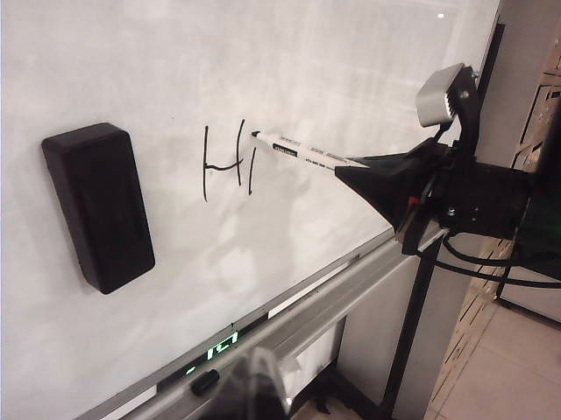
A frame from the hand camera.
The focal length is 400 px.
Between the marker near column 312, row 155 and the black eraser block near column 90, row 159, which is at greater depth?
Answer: marker
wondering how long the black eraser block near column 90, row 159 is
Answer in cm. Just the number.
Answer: 12.5
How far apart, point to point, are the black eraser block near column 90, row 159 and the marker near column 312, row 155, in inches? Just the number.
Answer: 7.8
